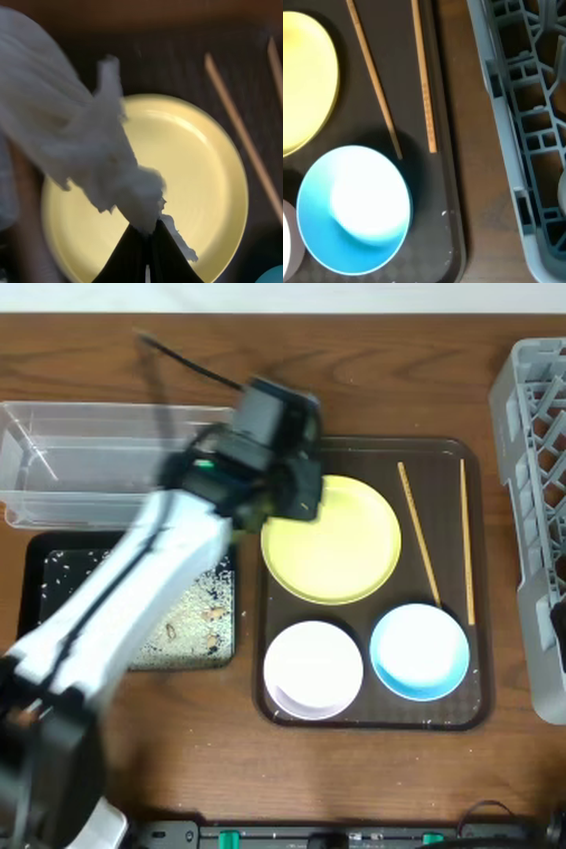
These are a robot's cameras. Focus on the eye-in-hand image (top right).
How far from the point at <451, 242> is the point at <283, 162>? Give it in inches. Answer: 8.5 inches.
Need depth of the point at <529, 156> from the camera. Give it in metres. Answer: 0.328 metres.
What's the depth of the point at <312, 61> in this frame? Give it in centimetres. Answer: 42.1 centimetres.
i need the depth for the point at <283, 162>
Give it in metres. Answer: 0.416 metres.
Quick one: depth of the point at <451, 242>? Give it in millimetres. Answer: 349 millimetres.
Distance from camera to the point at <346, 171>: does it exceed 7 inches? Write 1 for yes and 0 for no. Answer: 1
